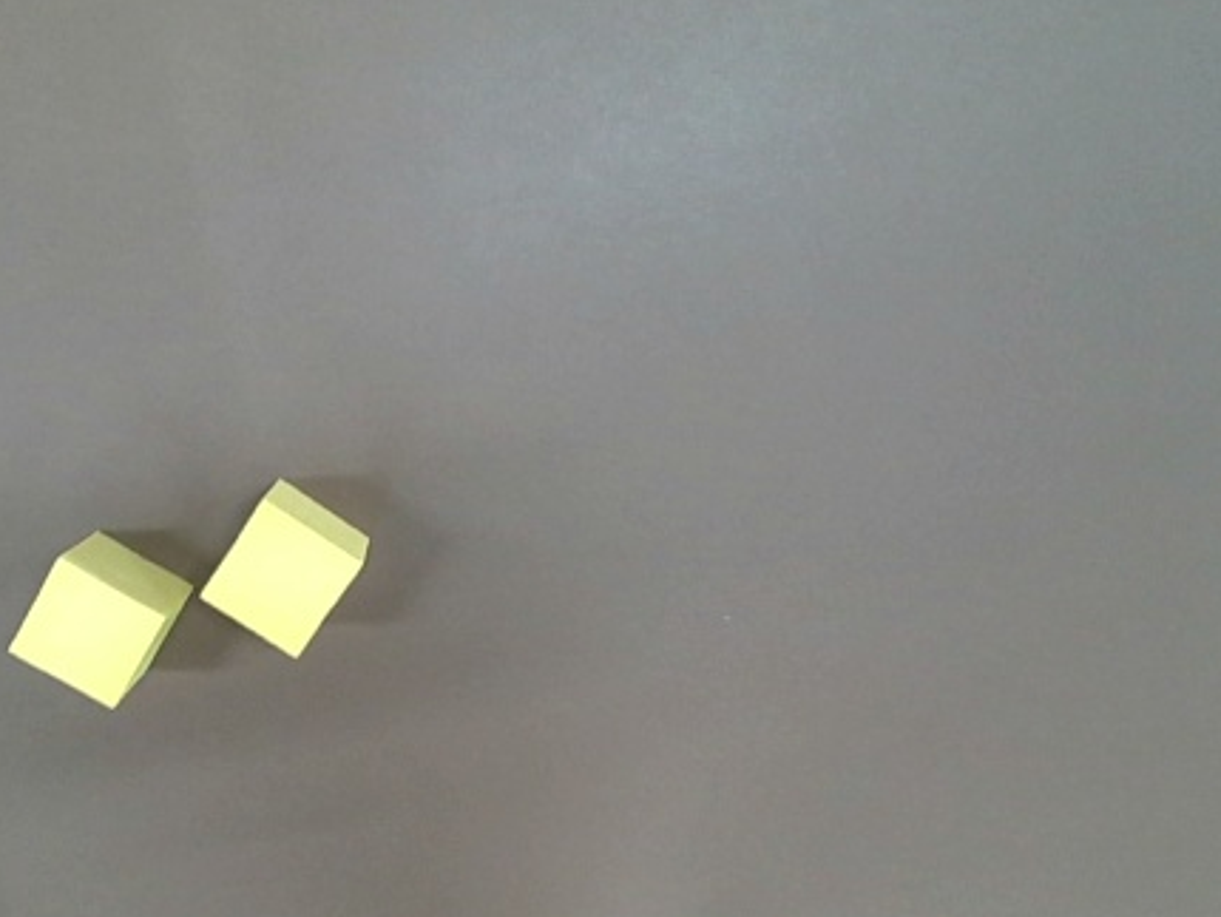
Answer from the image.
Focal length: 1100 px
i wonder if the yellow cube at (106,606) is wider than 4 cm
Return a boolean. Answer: true
